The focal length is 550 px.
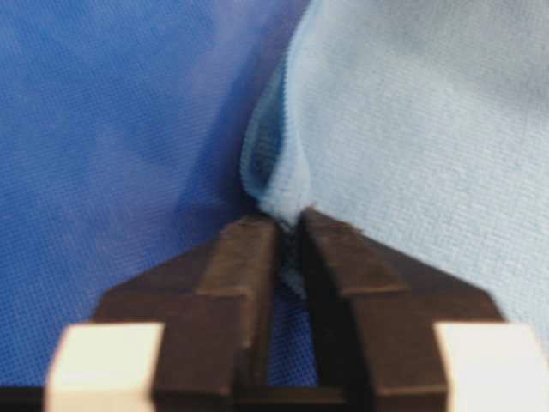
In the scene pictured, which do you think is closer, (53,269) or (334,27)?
(53,269)

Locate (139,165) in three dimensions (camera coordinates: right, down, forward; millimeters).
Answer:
(-37, -11, 161)

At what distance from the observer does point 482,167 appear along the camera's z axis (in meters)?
0.171

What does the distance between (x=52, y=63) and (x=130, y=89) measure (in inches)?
1.04

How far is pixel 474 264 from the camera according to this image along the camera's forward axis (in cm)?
16.3

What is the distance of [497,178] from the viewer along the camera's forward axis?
6.69 inches

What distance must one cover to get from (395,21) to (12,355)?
15.8 cm

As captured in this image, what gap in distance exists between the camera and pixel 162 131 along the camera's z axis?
0.540ft

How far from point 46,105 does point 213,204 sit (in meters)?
0.059

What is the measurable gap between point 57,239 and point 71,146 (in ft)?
0.093

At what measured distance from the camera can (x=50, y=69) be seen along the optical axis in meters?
0.169

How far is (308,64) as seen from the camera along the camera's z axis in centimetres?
18.2

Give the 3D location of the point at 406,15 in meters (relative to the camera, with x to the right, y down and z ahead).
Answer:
(0.049, -0.064, 0.188)

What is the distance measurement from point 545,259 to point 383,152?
0.058m

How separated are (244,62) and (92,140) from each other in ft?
0.175

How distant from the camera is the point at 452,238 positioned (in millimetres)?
165

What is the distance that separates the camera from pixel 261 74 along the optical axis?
180mm

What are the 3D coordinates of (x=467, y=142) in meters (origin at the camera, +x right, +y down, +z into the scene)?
(0.065, -0.019, 0.174)

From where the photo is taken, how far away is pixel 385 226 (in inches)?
6.55
